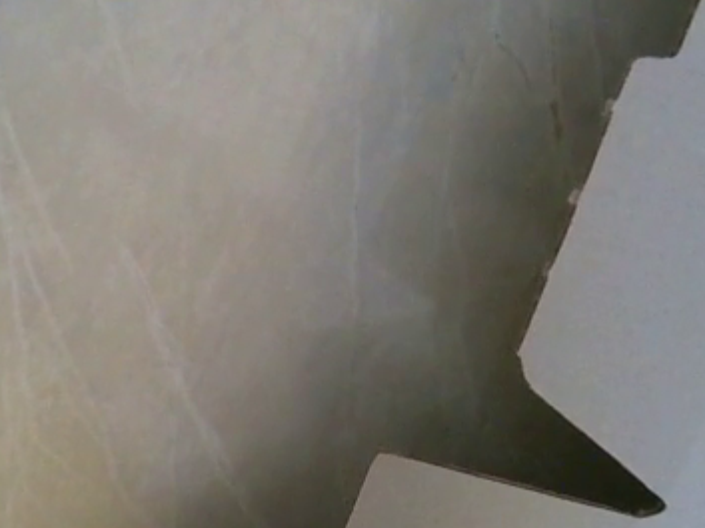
The camera is separated from the spot at pixel 396,17 by 0.083 metres.
In camera coordinates, the spot at pixel 360,301 has a depth of 0.096 metres.
The range from the camera to the spot at pixel 300,47 is 0.079 metres.
Seen from the camera, the spot at pixel 320,83 lies at a depth of 0.082 metres.
The camera is separated from the spot at pixel 250,67 by 0.078 metres.
